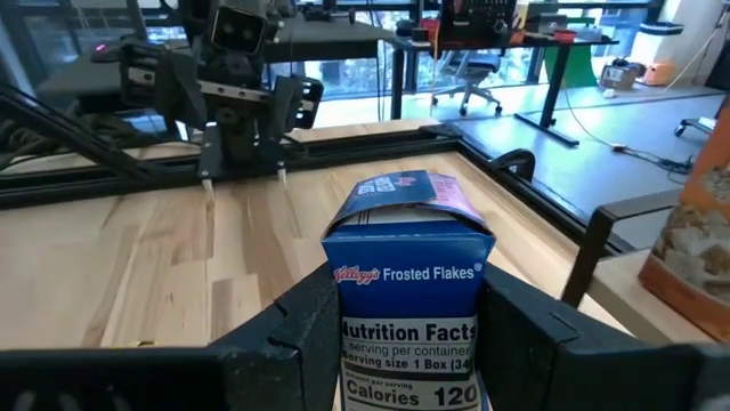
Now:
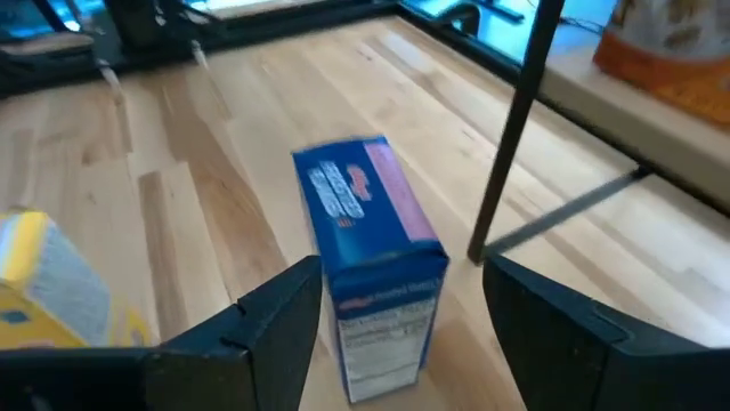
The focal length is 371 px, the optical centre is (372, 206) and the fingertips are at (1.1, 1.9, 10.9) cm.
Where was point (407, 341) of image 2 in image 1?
out of view
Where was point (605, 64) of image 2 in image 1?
[649, 285]
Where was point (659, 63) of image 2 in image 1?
[701, 299]
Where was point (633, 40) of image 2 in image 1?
[675, 273]
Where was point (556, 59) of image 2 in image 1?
[603, 269]
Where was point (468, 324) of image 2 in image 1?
out of view
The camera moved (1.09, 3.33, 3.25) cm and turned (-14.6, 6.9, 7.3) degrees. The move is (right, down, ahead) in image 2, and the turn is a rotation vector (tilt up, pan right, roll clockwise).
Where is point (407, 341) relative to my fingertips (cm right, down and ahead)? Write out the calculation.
Match in image 1: out of view, so can't triangulate
Depth ≈ 15.8 cm
Right of the camera = (x − centre x) × depth / focal length = (407 − 372) × 15.8 / 371 = 1.5 cm
Down from the camera = (y − centre y) × depth / focal length = (341 − 206) × 15.8 / 371 = 5.7 cm
Offset = (right, down, depth) − fingertips = (1.5, 5.7, 15.8) − (1.1, 1.9, 10.9) = (0.4, 3.8, 4.9) cm
Between the fingers? no
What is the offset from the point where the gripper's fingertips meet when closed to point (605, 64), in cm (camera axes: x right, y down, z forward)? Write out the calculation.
Match in image 1: (649, 285)
Lens distortion: small
With the camera's turn undone = (649, 285) rotated by (14.6, -6.9, -7.3) degrees = (584, 157)
Shift in y = 157 − 64 = 93 px
Pixels from centre = 157 − 206 = -49 px
Depth = (focal length × move down − pixels from centre × move ahead) / shift = (371 × 3.33 − (-49) × 3.25) / 93 = (1235.43 − (-159.25)) / 93 = 1394.68 / 93 = 15.0 cm
Right of the camera = (x − centre x) × depth / focal length = (605 − 372) × 15.0 / 371 = 9.4 cm
Down from the camera = (y − centre y) × depth / focal length = (64 − 206) × 15.0 / 371 = -5.7 cm
Offset = (right, down, depth) − fingertips = (9.4, -5.7, 15.0) − (1.1, 1.9, 10.9) = (8.3, -7.6, 4.1) cm
Between the fingers? no
